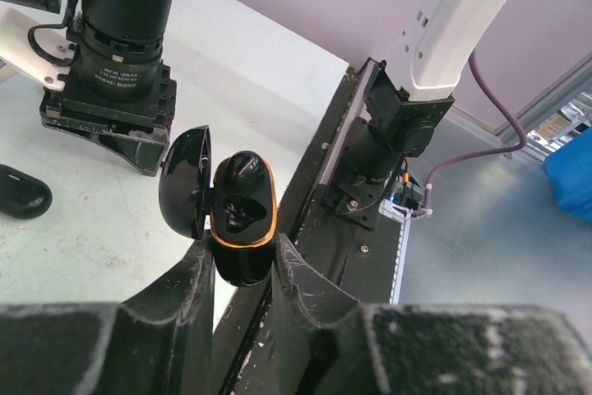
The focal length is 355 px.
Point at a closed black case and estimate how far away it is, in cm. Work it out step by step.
Position in the image: (9, 191)
Endpoints: (0, 212), (18, 170)
Apparent size = √((18 - 0)² + (212 - 170)²) = 46 px
Physical size ≈ 3.8 cm
Depth = focal length × physical size / apparent size = 355 × 3.8 / 46 = 29.3 cm
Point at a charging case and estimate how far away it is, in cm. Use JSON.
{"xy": [241, 215], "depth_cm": 12.1}
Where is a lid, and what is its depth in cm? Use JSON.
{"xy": [185, 191], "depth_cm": 11.0}
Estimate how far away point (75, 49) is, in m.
0.270
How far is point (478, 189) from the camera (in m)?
0.551
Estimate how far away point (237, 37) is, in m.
0.584
